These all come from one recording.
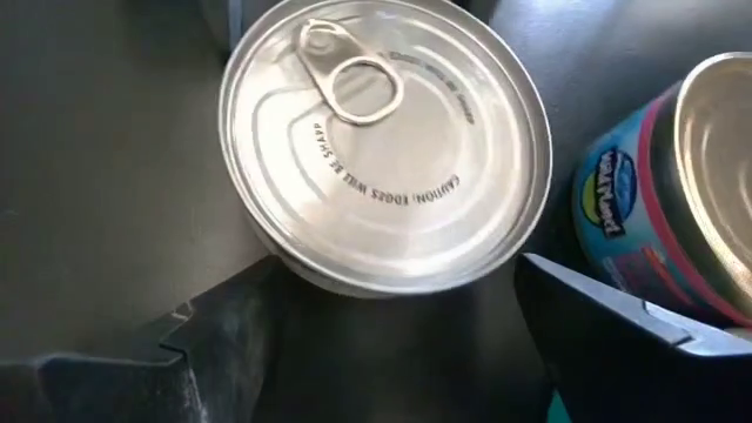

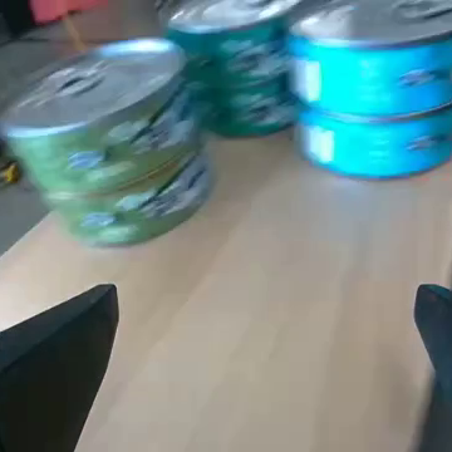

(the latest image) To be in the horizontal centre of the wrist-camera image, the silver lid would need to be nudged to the left.
